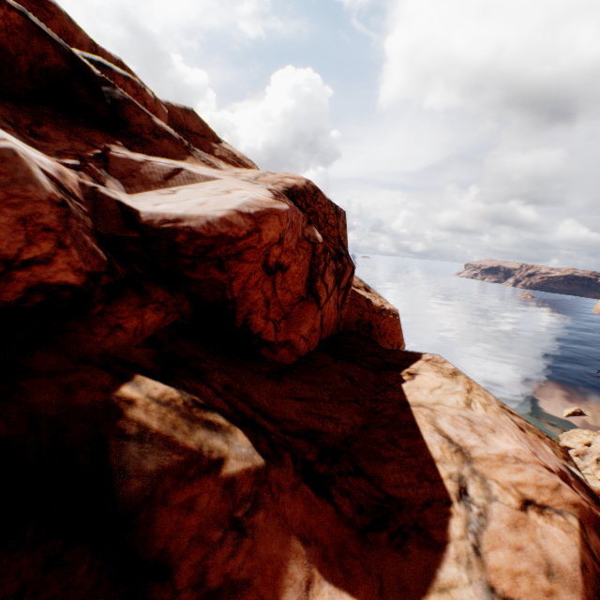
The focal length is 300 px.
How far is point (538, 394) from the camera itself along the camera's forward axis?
152 ft

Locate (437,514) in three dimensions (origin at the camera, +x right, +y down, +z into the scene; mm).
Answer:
(3076, 4798, 6719)

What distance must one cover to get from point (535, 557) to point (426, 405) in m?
4.05

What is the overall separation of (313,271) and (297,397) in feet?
18.7

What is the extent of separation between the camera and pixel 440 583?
5.70m

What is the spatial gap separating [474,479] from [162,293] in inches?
364

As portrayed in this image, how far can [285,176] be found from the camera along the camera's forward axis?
16.2m

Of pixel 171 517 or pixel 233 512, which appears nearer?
pixel 171 517

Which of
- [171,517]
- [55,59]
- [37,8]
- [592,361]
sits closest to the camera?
[171,517]

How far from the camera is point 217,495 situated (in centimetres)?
523

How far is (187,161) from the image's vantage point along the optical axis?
1441 cm

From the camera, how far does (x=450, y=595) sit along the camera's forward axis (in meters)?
5.55

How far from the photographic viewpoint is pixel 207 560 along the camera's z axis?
487 centimetres

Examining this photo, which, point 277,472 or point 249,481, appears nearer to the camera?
point 249,481

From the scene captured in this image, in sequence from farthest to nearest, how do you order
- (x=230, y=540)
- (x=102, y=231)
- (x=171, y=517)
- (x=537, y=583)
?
1. (x=102, y=231)
2. (x=537, y=583)
3. (x=230, y=540)
4. (x=171, y=517)

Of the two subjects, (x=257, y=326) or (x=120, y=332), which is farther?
(x=257, y=326)

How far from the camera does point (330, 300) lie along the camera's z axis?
14047 millimetres

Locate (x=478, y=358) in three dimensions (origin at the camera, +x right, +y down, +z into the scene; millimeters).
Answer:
(35384, 11609, 59438)

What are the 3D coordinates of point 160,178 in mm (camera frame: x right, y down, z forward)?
(-5217, -4550, 11242)

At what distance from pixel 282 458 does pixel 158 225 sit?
273 inches

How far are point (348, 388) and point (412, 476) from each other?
11.0ft

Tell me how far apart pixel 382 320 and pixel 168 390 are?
17482mm

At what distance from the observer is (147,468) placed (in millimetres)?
4789
